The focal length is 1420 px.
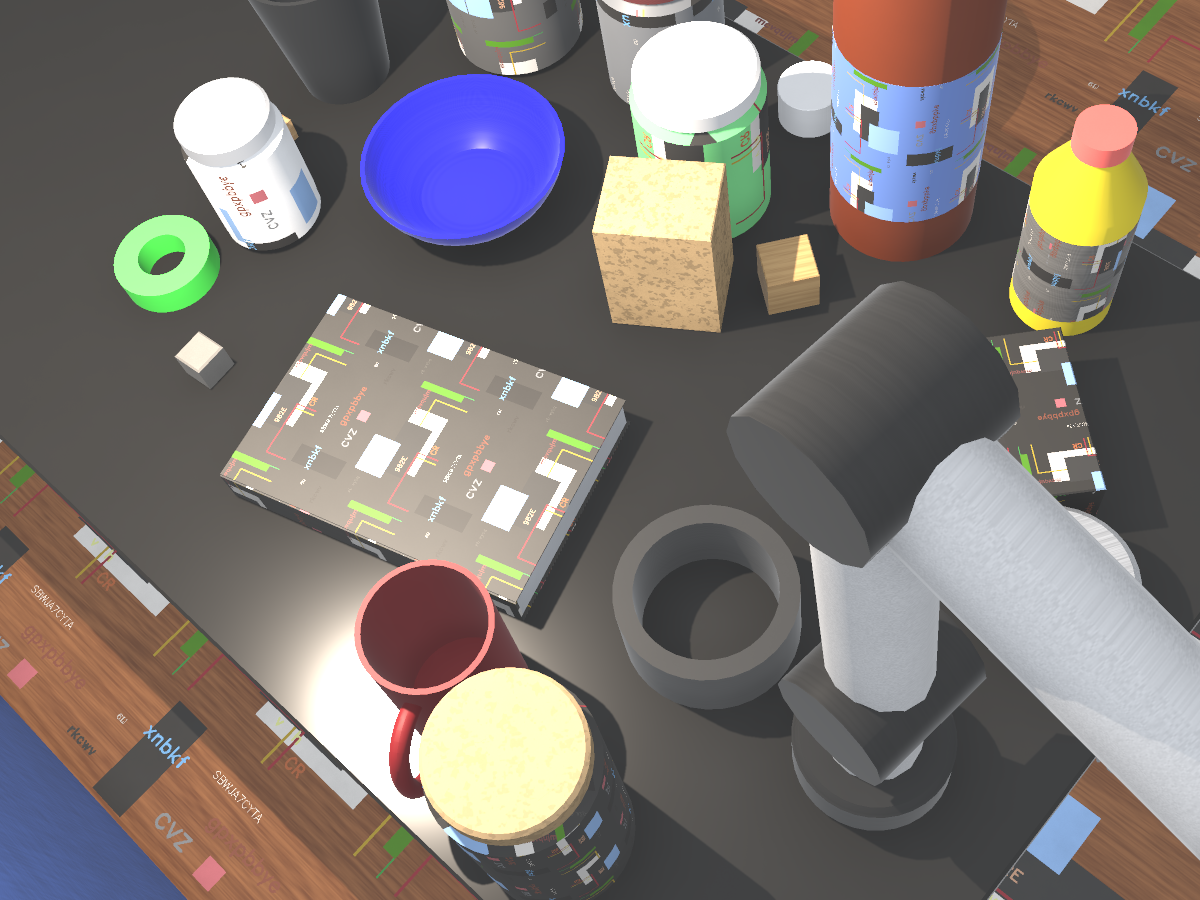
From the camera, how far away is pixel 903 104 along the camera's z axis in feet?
2.432

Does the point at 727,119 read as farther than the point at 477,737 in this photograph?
Yes

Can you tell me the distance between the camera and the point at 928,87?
2.390 feet

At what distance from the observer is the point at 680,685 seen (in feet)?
2.370

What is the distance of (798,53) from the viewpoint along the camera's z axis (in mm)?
1897

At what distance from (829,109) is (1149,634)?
0.547 m

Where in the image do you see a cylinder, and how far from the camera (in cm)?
(806,99), 89.8 cm

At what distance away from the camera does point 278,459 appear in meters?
0.826

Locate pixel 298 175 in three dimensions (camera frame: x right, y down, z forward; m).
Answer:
(-0.191, -0.174, 0.897)

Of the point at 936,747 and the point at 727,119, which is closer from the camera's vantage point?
the point at 936,747

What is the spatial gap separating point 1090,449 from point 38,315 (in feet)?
2.171

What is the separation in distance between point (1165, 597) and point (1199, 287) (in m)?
0.199

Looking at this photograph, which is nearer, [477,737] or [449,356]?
[477,737]

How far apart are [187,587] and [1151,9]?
1554mm

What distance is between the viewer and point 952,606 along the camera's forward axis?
17.27 inches

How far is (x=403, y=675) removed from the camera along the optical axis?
754 mm

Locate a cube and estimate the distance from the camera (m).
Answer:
[788,274], 0.833 m

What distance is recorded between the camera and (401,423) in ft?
2.711

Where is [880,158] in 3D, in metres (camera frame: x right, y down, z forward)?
(0.156, -0.162, 0.786)
